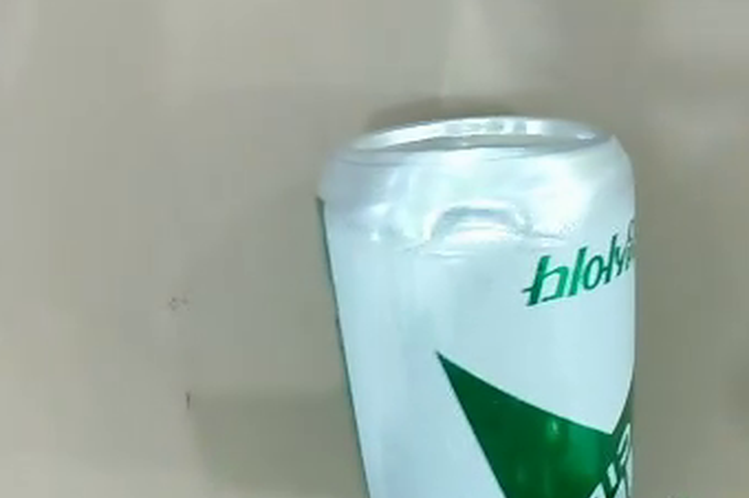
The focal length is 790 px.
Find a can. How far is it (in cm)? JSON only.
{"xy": [479, 232], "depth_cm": 10.2}
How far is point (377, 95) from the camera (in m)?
0.154
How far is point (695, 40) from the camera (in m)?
0.144
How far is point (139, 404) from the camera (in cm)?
18.6
